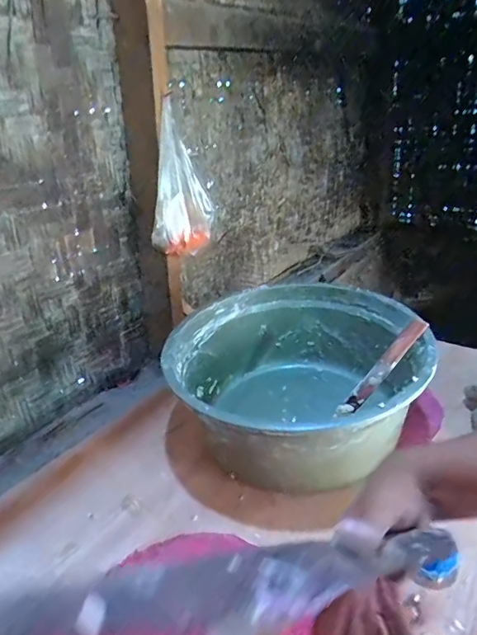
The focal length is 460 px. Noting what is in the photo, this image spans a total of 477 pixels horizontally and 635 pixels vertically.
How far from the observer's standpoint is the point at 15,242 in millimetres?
860

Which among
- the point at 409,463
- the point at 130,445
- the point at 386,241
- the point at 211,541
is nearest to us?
the point at 409,463

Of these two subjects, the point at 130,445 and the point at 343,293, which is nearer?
the point at 130,445

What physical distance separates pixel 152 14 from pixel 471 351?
35.71 inches

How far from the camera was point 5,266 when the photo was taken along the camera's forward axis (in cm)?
85.6

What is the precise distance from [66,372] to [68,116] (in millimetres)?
528

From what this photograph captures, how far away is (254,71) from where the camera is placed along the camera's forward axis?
132.0 centimetres

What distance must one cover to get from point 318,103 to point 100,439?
137.6 centimetres

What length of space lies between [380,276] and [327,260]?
554mm

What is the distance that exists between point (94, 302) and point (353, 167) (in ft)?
4.684

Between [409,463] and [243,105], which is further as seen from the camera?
[243,105]

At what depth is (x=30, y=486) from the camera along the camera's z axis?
2.218ft

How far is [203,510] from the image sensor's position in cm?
66.9

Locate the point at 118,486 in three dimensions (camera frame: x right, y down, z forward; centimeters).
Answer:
(-18.1, 25.5, 69.6)

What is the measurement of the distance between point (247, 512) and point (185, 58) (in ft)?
3.238

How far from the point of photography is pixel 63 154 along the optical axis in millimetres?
891

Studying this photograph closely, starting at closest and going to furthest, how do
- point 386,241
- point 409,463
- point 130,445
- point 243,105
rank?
point 409,463 < point 130,445 < point 243,105 < point 386,241

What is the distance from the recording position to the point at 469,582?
1.779 feet

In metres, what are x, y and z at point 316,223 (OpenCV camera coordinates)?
(0.306, -0.367, 1.812)

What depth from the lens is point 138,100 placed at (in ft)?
3.148

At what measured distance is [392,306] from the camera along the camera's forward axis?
809 mm

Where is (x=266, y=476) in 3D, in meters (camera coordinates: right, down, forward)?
(0.041, 0.230, 0.671)

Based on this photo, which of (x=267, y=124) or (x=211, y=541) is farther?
(x=267, y=124)
